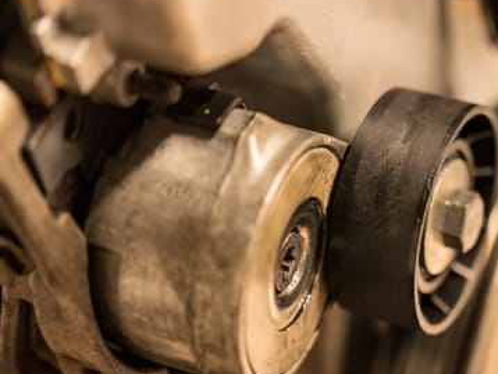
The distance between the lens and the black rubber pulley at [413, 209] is 43 centimetres.
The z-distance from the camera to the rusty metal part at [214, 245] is 39 centimetres.
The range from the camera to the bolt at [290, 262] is 42 centimetres.
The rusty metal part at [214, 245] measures 7 centimetres across.
